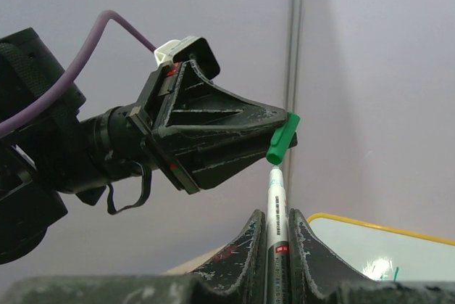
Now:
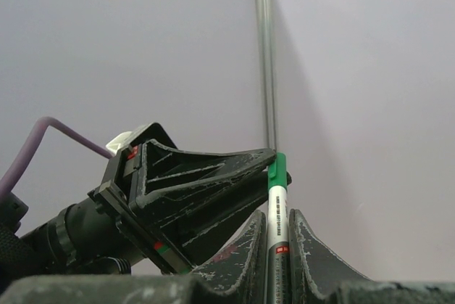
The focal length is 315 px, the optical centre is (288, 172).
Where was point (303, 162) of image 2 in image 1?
[319, 105]
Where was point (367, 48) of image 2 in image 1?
out of view
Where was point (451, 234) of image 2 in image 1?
[450, 188]
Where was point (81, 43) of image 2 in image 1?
out of view
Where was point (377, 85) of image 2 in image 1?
[404, 33]
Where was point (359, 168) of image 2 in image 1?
[373, 116]
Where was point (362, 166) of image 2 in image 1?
[376, 114]
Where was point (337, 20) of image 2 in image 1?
out of view
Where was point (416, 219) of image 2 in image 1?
[419, 171]
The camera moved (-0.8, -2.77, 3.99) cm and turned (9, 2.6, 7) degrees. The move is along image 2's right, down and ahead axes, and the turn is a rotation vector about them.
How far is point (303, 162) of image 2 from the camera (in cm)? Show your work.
Match in image 1: (319, 105)
Lens distortion: small
With the camera's turn undone = (319, 105) rotated by (-9, -2.6, -7) degrees = (299, 153)
Parallax in y = 153 − 162 = -9 px, too small to triangulate
Estimated depth ≈ 86.7 cm
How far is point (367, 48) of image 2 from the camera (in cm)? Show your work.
Match in image 1: out of view, so can't triangulate
Estimated depth ≈ 71.7 cm
